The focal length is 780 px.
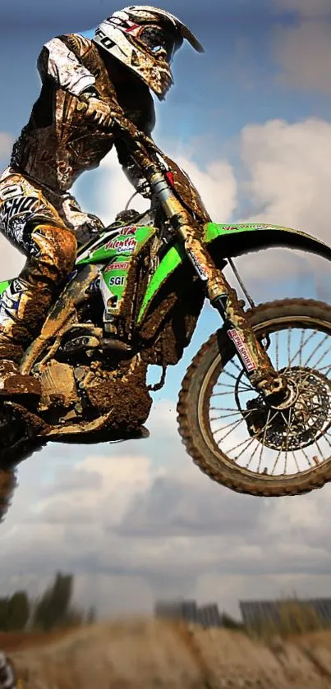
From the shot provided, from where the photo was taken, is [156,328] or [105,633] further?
[156,328]

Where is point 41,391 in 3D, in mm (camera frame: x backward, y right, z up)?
(-6785, -1081, -408)

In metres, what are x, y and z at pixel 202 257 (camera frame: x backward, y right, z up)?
(-6.54, 0.31, 0.73)

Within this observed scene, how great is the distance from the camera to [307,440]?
6.13 m

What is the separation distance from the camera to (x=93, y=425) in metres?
6.78

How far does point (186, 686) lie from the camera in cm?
513

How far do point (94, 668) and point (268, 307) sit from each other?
3.07 metres

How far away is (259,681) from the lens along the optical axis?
515 centimetres

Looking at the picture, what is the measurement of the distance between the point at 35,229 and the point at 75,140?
975 millimetres

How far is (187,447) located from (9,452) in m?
2.12

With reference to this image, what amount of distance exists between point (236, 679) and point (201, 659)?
0.29 meters

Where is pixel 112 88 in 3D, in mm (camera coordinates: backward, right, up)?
(-7344, -496, 2417)

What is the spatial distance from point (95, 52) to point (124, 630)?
16.4 feet

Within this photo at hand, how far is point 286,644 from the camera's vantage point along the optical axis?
536cm

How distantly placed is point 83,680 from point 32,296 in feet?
10.8

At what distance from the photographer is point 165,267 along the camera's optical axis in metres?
6.79

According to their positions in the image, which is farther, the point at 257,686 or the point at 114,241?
the point at 114,241

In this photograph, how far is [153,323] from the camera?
688cm

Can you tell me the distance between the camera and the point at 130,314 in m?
6.74

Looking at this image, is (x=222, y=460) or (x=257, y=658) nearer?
(x=257, y=658)

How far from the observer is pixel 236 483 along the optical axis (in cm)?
613
